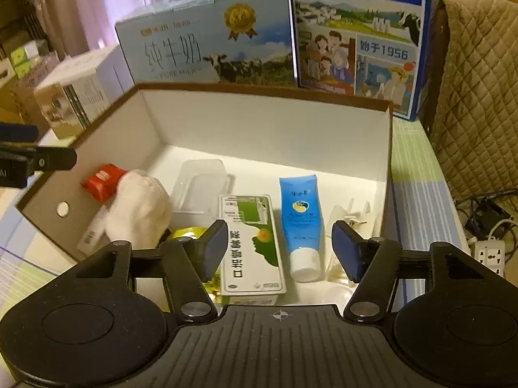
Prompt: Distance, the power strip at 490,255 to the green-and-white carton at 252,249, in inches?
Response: 20.0 inches

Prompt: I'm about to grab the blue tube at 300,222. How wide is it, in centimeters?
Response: Somewhere near 4.1 centimeters.

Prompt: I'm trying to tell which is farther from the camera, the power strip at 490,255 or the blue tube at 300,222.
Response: The farther one is the power strip.

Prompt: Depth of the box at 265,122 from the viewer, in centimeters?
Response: It's about 33.5 centimeters away.

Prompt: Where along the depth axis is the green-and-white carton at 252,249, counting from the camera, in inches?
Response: Close to 9.8 inches.

